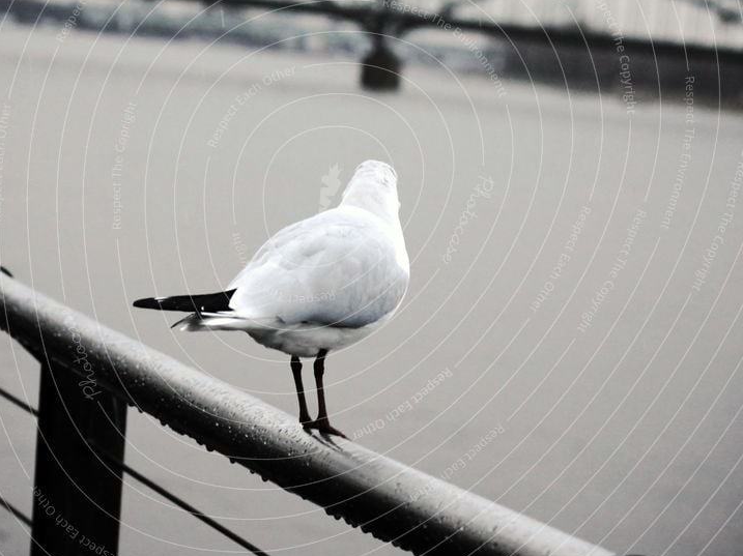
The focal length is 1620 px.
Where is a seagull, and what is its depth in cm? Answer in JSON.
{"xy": [315, 283], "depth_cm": 172.7}
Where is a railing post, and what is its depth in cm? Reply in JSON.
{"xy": [75, 494], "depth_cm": 170.5}
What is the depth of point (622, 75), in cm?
217.1
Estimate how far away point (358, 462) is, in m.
1.419
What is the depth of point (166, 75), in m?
2.157
